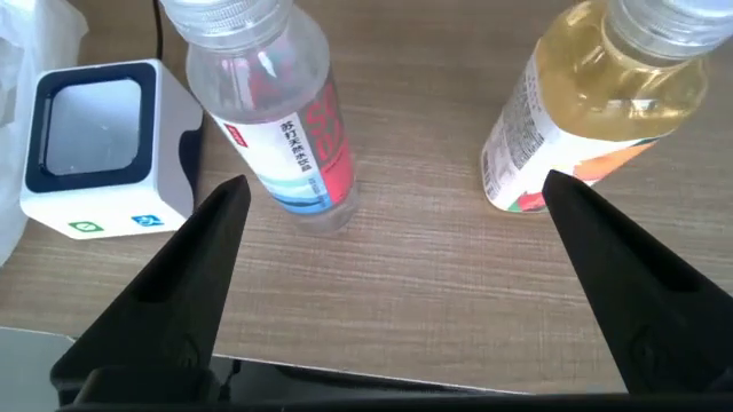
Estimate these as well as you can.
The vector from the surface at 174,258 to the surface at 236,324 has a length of 20 cm.
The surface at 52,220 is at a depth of 26 cm.
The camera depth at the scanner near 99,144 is 25 cm.
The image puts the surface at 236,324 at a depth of 26 cm.
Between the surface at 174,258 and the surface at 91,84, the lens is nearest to the surface at 174,258.
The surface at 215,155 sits 31 cm from the camera.
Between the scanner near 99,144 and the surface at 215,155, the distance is 8 cm.
